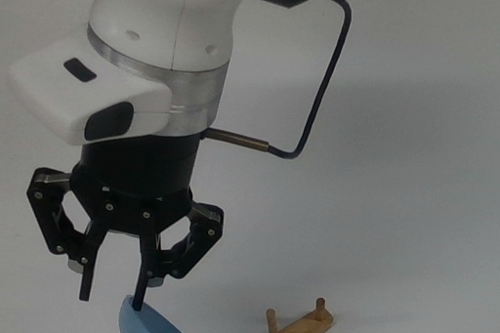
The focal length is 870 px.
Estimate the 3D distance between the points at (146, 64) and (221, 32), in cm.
4.8
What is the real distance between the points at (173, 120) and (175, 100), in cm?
1.5
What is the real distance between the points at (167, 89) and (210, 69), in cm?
2.9
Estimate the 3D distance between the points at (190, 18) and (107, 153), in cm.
11.3
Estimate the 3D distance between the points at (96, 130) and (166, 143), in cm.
6.0
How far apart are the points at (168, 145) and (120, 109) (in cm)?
5.3
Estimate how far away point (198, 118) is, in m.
0.55
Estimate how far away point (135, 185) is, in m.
0.57
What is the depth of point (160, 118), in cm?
53.0
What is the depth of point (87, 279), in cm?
65.6
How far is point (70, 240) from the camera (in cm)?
63.8
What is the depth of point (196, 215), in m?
0.63
